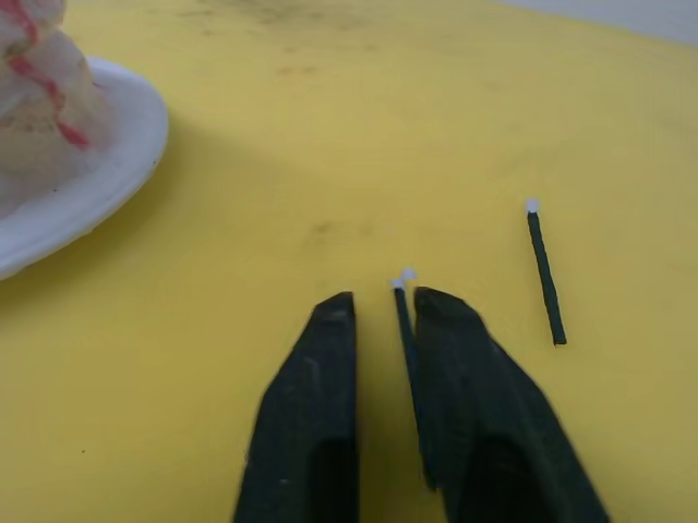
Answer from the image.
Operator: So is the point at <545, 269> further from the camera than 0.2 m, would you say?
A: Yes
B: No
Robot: B
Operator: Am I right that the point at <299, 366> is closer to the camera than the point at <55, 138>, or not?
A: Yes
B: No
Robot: A
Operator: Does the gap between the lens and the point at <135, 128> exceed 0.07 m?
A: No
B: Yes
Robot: B
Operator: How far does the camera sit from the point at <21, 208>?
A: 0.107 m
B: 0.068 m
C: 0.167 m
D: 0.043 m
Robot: A
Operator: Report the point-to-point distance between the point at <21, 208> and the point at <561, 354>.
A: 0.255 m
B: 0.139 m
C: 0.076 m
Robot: B
